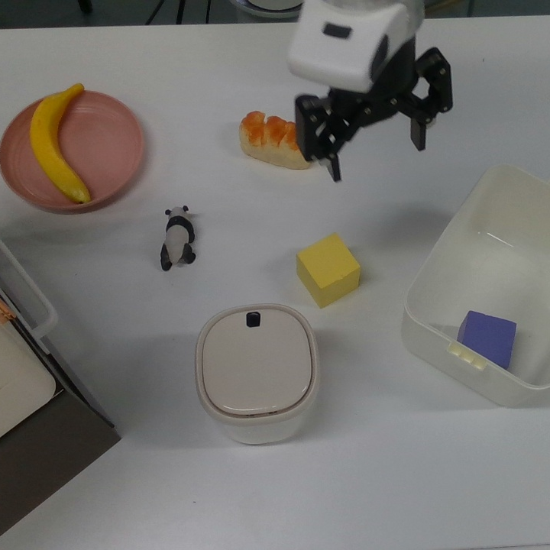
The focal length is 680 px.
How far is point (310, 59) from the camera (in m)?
0.49
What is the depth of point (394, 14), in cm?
48.8
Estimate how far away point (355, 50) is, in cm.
48.2
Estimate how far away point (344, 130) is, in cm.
61.5
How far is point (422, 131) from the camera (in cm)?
66.3
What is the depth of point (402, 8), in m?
0.49
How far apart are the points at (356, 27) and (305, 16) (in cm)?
4.1
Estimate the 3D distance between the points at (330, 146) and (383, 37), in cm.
15.6
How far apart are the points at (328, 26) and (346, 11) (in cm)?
1.6
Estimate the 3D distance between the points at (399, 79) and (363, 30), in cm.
8.4
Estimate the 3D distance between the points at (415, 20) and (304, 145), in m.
0.16
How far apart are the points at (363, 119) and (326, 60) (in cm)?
12.9
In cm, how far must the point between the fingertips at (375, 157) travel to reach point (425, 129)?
5.7
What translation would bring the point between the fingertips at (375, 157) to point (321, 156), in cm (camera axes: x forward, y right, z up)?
-2.8, -5.4, -0.4
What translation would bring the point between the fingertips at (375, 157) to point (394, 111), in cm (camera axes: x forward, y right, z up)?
-6.1, 1.4, 3.2
